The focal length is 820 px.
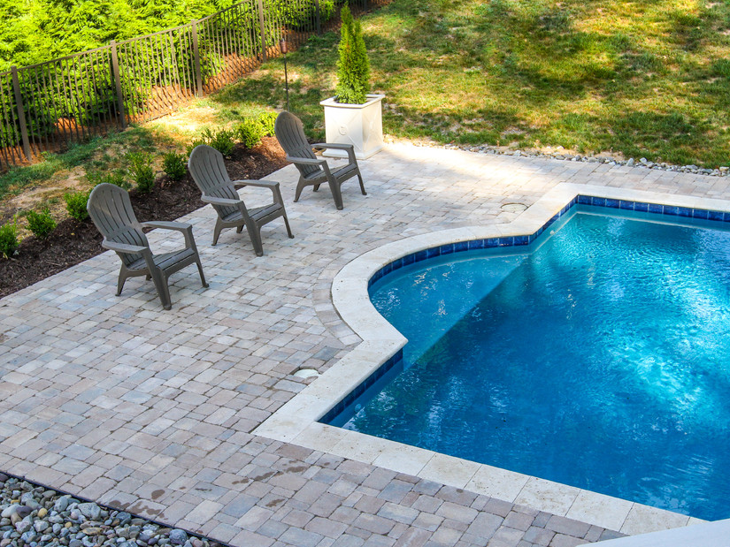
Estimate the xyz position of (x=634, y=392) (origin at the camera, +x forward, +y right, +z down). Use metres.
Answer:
(6.85, 2.25, 1.00)

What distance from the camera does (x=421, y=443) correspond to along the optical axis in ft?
20.3

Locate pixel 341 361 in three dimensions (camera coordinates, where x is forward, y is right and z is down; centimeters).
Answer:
(688, -20, 75)

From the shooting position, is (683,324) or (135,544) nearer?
(135,544)

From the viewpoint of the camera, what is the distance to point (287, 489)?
5300 millimetres

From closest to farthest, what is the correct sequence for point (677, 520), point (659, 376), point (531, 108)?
point (677, 520)
point (659, 376)
point (531, 108)

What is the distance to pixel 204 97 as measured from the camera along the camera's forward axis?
607 inches

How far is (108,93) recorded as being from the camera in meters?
13.4

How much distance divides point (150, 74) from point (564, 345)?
9436 millimetres

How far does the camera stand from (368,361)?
6841 millimetres

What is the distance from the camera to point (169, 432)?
596 centimetres

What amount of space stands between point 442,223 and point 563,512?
542cm

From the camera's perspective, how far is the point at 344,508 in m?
5.09

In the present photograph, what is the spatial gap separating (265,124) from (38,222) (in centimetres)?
500

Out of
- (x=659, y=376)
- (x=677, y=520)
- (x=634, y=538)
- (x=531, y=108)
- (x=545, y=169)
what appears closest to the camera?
(x=634, y=538)

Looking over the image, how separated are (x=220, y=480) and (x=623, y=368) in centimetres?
374

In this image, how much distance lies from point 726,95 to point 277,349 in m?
10.2

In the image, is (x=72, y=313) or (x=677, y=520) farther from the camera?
(x=72, y=313)

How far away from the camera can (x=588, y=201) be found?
1103 centimetres

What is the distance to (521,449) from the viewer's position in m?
6.08

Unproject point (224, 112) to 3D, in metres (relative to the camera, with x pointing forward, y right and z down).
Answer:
(14.37, -2.48, -2.84)

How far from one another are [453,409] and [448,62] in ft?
37.2

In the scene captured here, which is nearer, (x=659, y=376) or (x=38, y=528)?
(x=38, y=528)
